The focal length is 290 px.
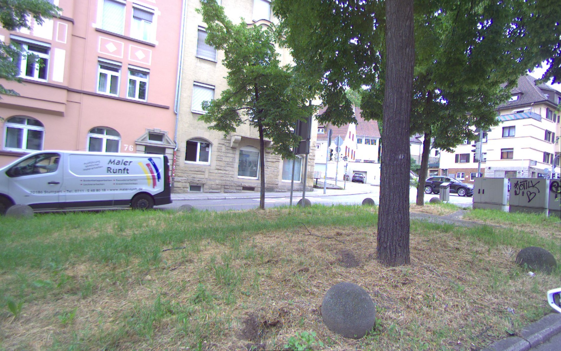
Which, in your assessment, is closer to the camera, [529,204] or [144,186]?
[144,186]

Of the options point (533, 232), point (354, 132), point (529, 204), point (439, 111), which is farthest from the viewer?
point (354, 132)

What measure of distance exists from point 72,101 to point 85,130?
143 cm

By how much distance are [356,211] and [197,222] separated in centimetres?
482

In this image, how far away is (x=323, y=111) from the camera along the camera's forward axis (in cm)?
604

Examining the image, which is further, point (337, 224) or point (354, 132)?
point (354, 132)

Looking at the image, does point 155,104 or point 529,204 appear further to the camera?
point 155,104

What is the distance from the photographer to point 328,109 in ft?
19.7

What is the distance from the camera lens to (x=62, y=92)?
13.9m

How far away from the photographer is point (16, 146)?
52.8 feet

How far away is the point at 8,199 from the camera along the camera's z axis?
781 centimetres

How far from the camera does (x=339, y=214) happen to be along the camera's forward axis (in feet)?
24.7

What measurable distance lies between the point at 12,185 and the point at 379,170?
371 inches

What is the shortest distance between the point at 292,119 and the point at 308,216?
10.2 feet

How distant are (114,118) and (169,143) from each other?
293 cm

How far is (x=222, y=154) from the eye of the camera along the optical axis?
1819 centimetres

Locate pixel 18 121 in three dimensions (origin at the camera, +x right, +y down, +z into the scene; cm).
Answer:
(-1239, -252, 1350)

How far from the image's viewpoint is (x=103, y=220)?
20.5 feet

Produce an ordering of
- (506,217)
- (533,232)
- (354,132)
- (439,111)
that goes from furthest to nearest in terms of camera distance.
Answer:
1. (354,132)
2. (439,111)
3. (506,217)
4. (533,232)

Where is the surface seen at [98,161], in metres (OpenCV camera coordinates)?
(-5.59, -0.46, 8.74)

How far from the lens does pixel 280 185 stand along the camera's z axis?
20307 millimetres

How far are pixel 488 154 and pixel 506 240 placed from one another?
4562 cm

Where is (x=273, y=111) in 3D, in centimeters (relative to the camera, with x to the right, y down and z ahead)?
(-23, -157, 711)
